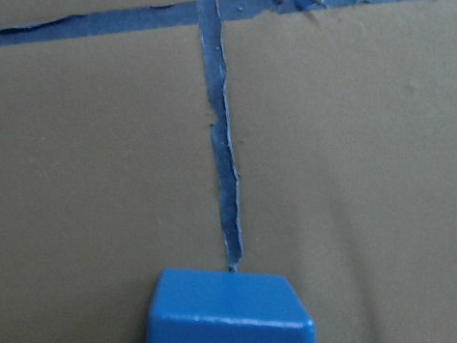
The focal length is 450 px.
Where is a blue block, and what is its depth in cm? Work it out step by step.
Location: (204, 311)
Opposite edges: (150, 311), (304, 311)
Apparent size = 304 - 150 = 154 px
Physical size: about 4.8 cm
Distance = focal length * physical size / apparent size = 450 * 4.8 / 154 = 14.0 cm
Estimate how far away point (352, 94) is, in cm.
18.5
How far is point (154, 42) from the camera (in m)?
0.188
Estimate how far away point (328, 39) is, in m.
0.187
